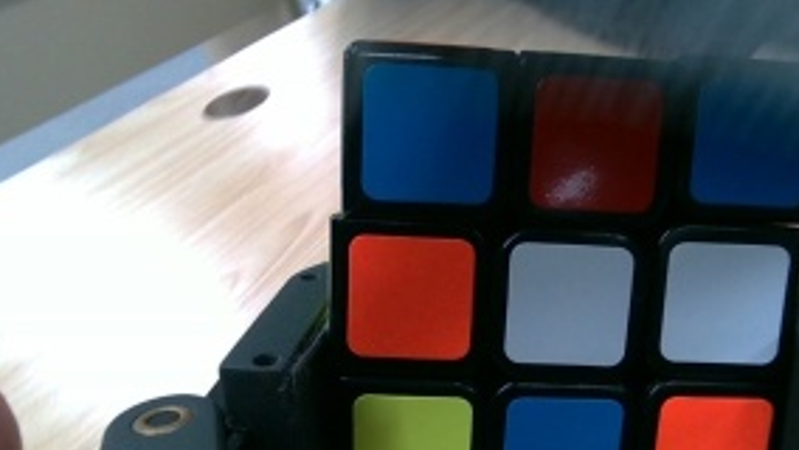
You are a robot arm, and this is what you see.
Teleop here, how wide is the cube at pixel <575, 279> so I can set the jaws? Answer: That'd be about 1.6 cm.
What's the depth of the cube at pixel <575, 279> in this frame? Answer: Approximately 8.2 cm.
